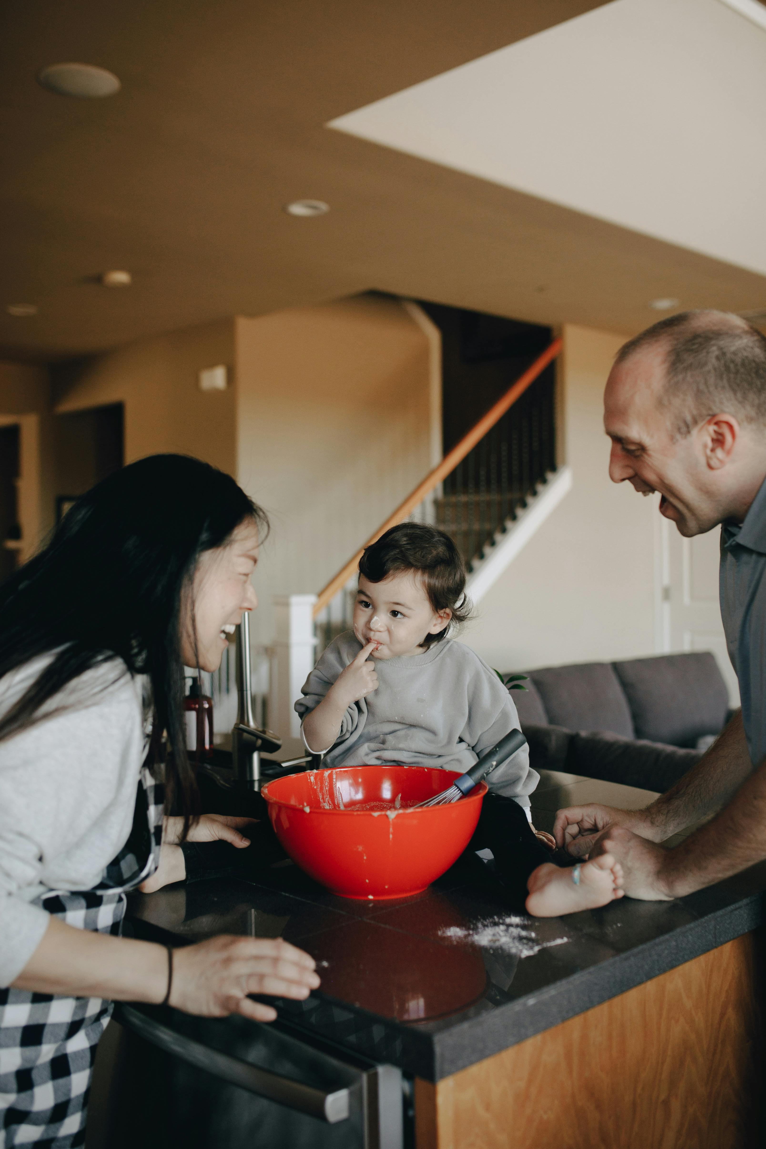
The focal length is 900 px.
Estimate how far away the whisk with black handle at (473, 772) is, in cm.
118.3
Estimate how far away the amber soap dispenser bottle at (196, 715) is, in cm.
179.5
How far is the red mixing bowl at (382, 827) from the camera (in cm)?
110.0
